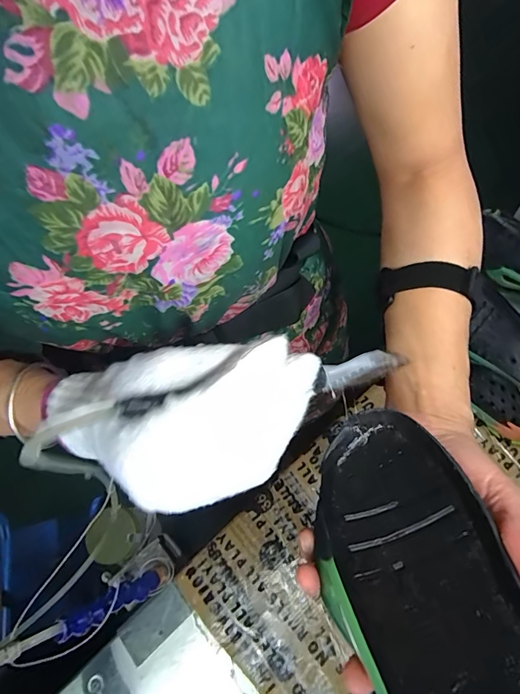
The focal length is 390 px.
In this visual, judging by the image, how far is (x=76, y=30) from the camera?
0.414ft

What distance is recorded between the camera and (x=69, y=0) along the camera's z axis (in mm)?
122

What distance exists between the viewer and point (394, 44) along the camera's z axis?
0.221 meters

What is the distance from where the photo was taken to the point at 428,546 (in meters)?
0.207

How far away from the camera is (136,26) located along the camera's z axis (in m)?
0.131

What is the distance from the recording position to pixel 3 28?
0.122 m

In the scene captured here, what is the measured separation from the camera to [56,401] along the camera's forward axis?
0.236 metres

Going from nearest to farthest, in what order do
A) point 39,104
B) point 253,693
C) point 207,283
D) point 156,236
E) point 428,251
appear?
point 39,104 → point 156,236 → point 207,283 → point 428,251 → point 253,693

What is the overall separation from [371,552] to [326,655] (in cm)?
35.3

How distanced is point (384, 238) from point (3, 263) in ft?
0.927

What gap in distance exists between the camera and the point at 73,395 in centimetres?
23.0

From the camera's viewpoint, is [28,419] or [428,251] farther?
[428,251]

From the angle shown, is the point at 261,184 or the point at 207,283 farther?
the point at 207,283

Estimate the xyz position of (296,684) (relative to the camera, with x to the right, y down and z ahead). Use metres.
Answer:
(0.042, 0.388, 0.454)

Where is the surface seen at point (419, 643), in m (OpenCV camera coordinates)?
(0.069, 0.128, 0.171)

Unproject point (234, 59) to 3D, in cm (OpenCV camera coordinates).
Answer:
(-1.0, -11.1, 15.2)

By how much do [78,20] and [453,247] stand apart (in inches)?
10.44

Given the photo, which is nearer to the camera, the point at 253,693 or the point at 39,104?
the point at 39,104

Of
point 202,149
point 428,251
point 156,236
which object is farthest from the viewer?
point 428,251

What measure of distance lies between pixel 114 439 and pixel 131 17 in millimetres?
162

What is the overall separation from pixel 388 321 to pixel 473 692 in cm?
22.1

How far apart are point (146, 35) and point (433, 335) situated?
0.240 metres

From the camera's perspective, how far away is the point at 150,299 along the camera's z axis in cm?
22.1
